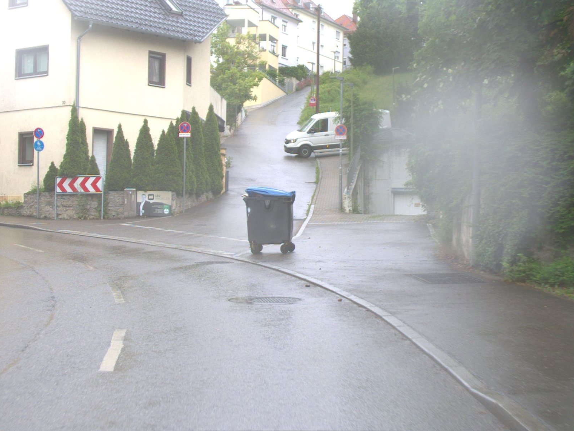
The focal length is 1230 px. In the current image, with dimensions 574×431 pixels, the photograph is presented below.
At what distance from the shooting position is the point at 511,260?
64.7 ft

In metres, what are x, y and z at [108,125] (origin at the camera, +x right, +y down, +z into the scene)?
(-6.59, -3.31, 45.34)

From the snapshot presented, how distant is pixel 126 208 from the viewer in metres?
42.2

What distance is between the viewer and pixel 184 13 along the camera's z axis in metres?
49.4

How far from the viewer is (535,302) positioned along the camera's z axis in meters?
16.1

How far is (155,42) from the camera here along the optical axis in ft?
155

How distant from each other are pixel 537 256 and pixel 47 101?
97.7 feet

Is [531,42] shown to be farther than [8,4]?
No

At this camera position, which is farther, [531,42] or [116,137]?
[116,137]

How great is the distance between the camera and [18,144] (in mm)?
46521

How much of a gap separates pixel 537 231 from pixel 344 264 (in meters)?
4.77

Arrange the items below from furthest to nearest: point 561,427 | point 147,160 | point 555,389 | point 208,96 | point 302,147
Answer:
1. point 302,147
2. point 208,96
3. point 147,160
4. point 555,389
5. point 561,427

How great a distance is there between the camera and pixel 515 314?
1492 cm

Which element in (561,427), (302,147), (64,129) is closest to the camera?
(561,427)

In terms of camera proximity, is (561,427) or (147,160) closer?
(561,427)

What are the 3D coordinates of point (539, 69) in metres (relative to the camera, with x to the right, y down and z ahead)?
(4.06, -2.33, 19.80)

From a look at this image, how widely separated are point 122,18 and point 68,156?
5.45m

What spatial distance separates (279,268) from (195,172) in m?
20.5

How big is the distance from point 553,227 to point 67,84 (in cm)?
2905

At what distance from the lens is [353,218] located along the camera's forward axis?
1557 inches

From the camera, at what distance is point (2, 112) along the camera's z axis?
155 feet

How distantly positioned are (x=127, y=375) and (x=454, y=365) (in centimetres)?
287

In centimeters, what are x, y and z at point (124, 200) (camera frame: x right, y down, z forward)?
(-558, -52, 4224)
